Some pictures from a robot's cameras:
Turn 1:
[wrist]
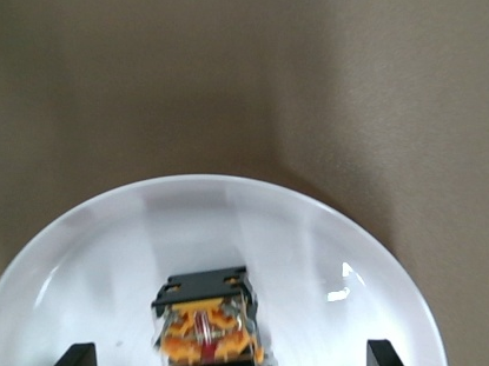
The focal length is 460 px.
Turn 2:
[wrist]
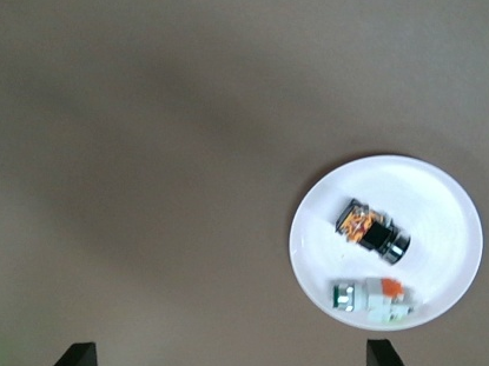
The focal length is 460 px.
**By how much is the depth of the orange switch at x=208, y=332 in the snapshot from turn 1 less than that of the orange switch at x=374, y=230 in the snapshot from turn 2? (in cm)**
27.1 centimetres

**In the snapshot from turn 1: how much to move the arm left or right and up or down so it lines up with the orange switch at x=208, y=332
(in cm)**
left: 0.7 centimetres and up: 0.9 centimetres

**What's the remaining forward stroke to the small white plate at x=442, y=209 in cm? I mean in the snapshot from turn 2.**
27.6 centimetres

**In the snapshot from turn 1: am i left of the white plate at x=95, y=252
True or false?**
false

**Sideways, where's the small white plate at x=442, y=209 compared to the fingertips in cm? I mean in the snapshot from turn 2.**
right: 18.7 centimetres

